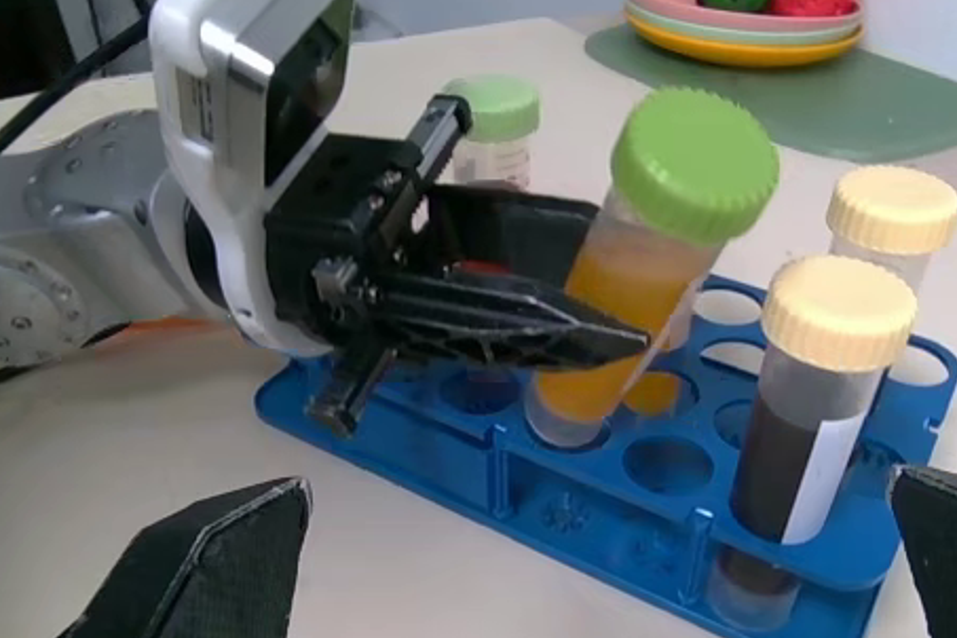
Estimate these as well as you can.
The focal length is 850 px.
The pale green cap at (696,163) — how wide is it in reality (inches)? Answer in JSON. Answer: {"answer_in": 1.4}
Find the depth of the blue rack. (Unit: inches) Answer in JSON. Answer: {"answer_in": 10.6}
